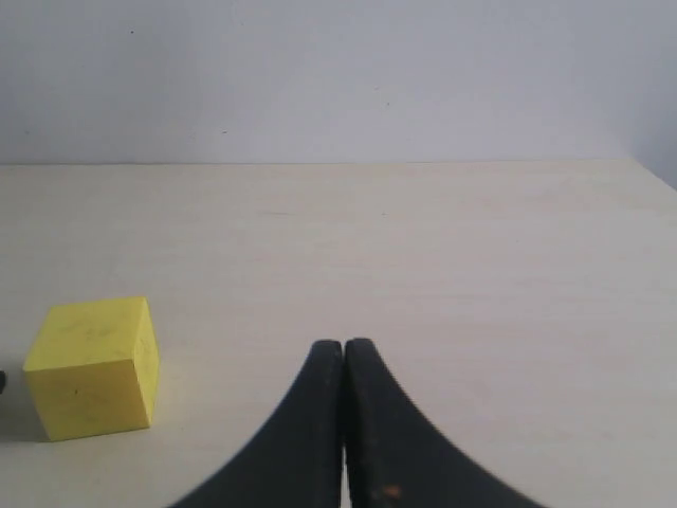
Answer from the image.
Estimate how far from the lens pixel (x=209, y=438) is. The depth is 0.303 m.
When you look at this picture and think about how far things are from the camera, which would you say is nearer, pixel (x=257, y=304) or pixel (x=176, y=483)? That would be pixel (x=176, y=483).
Determine whether pixel (x=431, y=217) is positioned at a distance of less than 1.2 m from the camera. yes
Estimate the distance from the camera to pixel (x=626, y=245). I'd estimate 0.492 m.
Depth to pixel (x=458, y=90), please. Around 0.628 m.
How far is pixel (x=176, y=483) away from pixel (x=209, y=438)? Around 0.031 m, point to point.
In this image, is pixel (x=483, y=425) over 0.1 m away from the camera? yes
